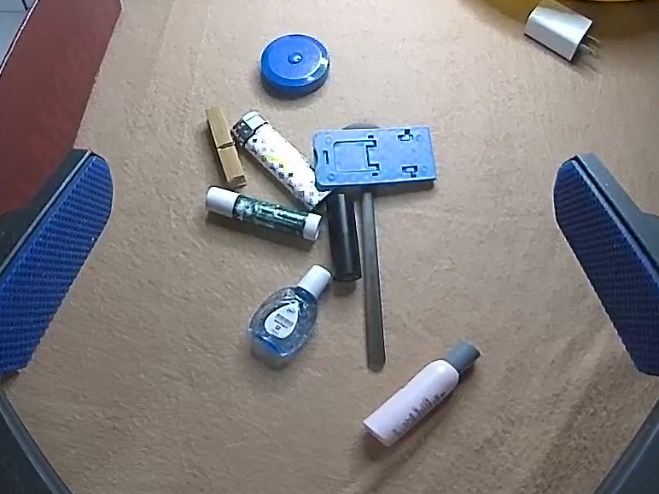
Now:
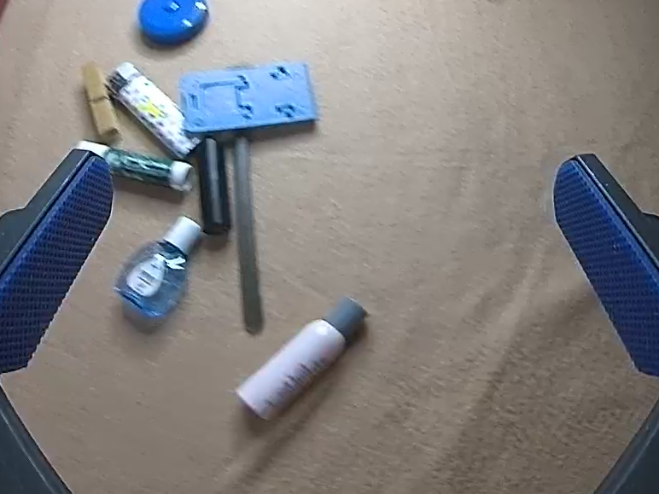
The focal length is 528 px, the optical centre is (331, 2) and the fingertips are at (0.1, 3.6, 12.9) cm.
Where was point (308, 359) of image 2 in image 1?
[430, 394]
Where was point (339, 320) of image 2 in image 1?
[456, 359]
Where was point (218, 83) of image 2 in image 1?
[350, 141]
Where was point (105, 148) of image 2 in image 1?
[234, 195]
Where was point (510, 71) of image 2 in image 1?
[598, 145]
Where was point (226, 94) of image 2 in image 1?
[357, 152]
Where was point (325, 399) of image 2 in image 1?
[437, 428]
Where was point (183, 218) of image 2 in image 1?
[316, 267]
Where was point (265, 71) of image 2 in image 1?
[392, 132]
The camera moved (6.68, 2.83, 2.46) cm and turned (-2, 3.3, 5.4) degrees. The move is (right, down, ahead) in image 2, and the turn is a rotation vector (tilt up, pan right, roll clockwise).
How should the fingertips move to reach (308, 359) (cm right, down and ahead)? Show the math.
Match in image 1: (430, 394)
Lens distortion: too large to triangulate
Depth: about 19.5 cm
Right of the camera: about -1.0 cm
Down from the camera: about 15.9 cm
Offset = (right, down, depth) - fingertips = (-1.0, 15.9, 19.5) - (0.1, 3.6, 12.9) = (-1.1, 12.3, 6.6) cm
Between the fingers? no
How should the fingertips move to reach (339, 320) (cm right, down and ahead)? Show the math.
Match in image 1: (456, 359)
Lens distortion: too large to triangulate
Depth: about 21.1 cm
Right of the camera: about 0.4 cm
Down from the camera: about 14.6 cm
Offset = (right, down, depth) - fingertips = (0.4, 14.6, 21.1) - (0.1, 3.6, 12.9) = (0.3, 11.0, 8.2) cm
Between the fingers? no
